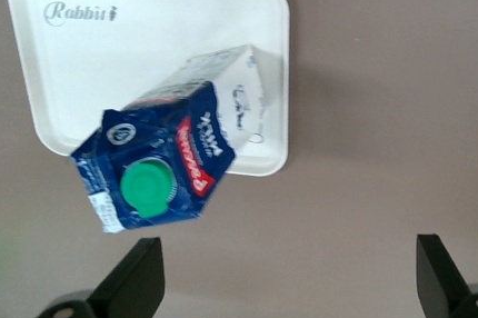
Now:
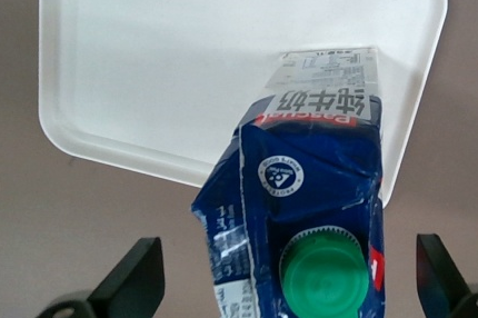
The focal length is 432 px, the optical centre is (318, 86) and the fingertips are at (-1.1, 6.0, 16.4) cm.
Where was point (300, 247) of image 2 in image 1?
[130, 170]
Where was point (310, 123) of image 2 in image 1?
[147, 103]
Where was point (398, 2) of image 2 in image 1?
[258, 10]
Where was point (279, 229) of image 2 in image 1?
[119, 162]
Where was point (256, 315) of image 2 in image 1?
[113, 209]
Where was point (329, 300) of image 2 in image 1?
[148, 196]
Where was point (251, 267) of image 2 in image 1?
[104, 183]
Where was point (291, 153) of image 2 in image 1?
[130, 121]
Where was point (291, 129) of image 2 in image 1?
[134, 108]
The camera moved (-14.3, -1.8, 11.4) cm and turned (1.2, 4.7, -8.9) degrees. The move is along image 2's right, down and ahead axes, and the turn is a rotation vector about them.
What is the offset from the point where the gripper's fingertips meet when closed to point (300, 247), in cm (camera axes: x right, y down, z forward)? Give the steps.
Same point in image 1: (130, 170)
Lens distortion: small
Without the rotation = (130, 170) rotated by (-1.2, -4.7, 8.9) degrees = (73, 149)
Parallax in x = 73 − 300 = -227 px
Pixels from centre = 73 − 318 = -245 px
Depth = (focal length × move right − pixels from centre × move ahead) ÷ parallax = (432 × (-14.3) − (-245) × 11.4) ÷ (-227) = (-6177.6 − (-2793)) ÷ (-227) = -3384.6 ÷ (-227) = 14.9 cm
Right of the camera = (x − centre x) × depth ÷ focal length = (300 − 318) × 14.9 ÷ 432 = -0.6 cm
Down from the camera = (y − centre y) × depth ÷ focal length = (247 − 86) × 14.9 ÷ 432 = 5.6 cm
Offset = (right, down, depth) − fingertips = (-0.6, 5.6, 14.9) − (-1.1, 6.0, 16.4) = (0.5, -0.4, -1.5) cm
Between the fingers? yes
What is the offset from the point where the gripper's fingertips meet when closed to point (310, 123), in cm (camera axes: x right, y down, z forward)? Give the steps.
Same point in image 1: (147, 103)
Lens distortion: small
Without the rotation = (147, 103) rotated by (-1.2, -4.7, 8.9) degrees = (103, 82)
Parallax in x = 103 − 310 = -207 px
Pixels from centre = 103 − 318 = -215 px
Depth = (focal length × move right − pixels from centre × move ahead) ÷ parallax = (432 × (-14.3) − (-215) × 11.4) ÷ (-207) = (-6177.6 − (-2451)) ÷ (-207) = -3726.6 ÷ (-207) = 18.0 cm
Right of the camera = (x − centre x) × depth ÷ focal length = (310 − 318) × 18.0 ÷ 432 = -0.3 cm
Down from the camera = (y − centre y) × depth ÷ focal length = (123 − 86) × 18.0 ÷ 432 = 1.5 cm
Offset = (right, down, depth) − fingertips = (-0.3, 1.5, 18.0) − (-1.1, 6.0, 16.4) = (0.8, -4.5, 1.6) cm
Between the fingers? no
